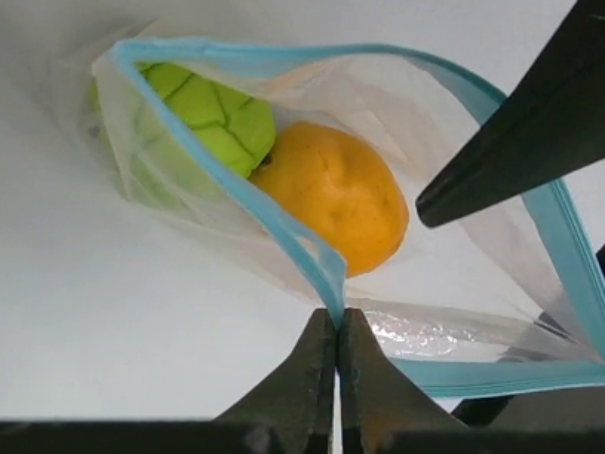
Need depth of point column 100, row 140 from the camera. 9.7 inches
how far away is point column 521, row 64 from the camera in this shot 13.5 inches
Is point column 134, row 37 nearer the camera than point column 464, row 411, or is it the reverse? point column 134, row 37
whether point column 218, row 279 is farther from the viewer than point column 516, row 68 no
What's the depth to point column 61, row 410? 10.1 inches
